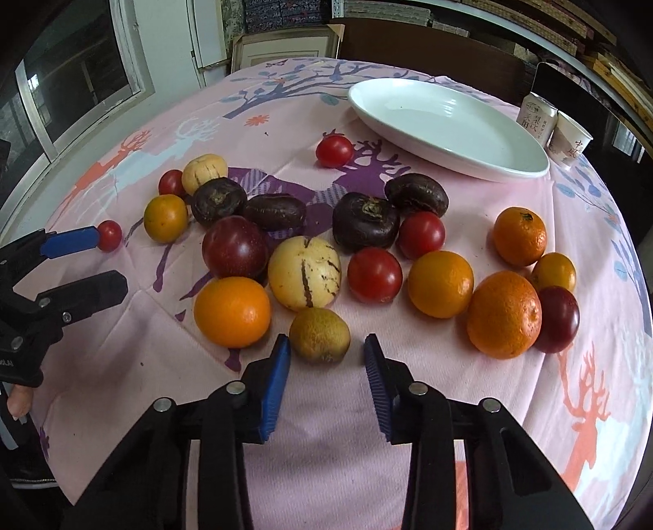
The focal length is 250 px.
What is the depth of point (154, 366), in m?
0.12
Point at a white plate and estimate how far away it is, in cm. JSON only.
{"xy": [443, 126], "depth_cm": 24.9}
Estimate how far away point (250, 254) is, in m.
0.13
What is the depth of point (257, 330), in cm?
11.4
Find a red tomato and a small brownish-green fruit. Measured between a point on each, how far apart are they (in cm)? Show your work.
Red tomato: at (375, 277), depth ≈ 12.3 cm
Small brownish-green fruit: at (318, 335), depth ≈ 10.9 cm
Offset in the image plane ≈ 3.8 cm
Depth offset = 12.3 − 10.9 = 1.4 cm
Distance = √(offset in the image plane² + depth offset²) = √(3.8² + 1.4²) = 4.0 cm
